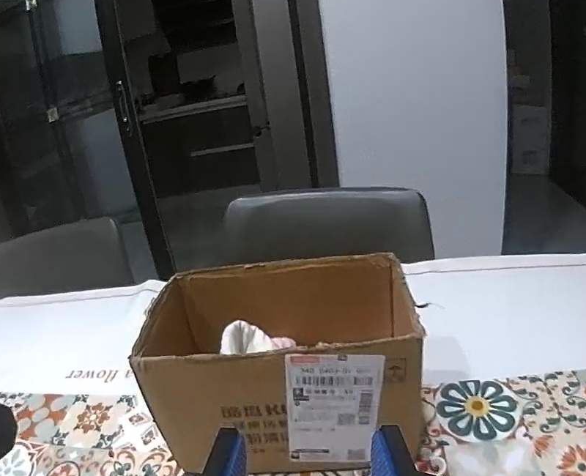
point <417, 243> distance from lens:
734 millimeters
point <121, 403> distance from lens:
503 millimeters
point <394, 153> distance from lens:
1464 millimeters
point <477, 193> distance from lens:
1483 millimeters
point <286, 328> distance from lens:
476 millimeters
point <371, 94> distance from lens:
1392 millimeters
